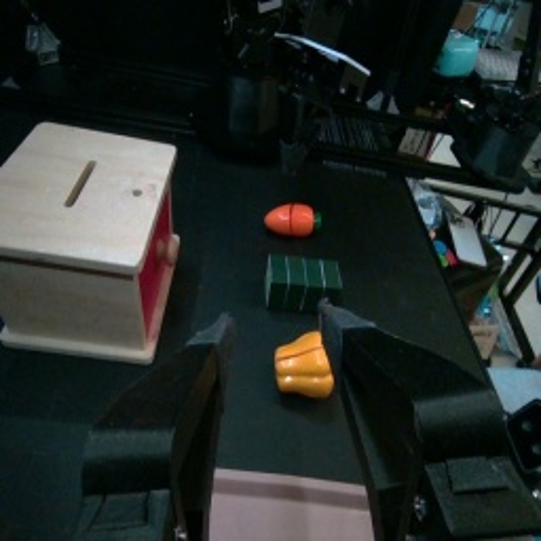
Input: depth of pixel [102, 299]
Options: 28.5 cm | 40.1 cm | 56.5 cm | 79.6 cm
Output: 28.5 cm
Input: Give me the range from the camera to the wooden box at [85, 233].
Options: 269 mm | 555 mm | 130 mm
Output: 269 mm
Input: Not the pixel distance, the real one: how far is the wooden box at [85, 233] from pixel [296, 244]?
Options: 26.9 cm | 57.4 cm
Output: 26.9 cm
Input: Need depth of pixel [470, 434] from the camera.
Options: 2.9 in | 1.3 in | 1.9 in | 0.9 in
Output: 2.9 in
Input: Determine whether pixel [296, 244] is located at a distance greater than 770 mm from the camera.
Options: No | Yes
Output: No
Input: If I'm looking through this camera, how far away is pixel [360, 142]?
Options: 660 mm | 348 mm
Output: 660 mm
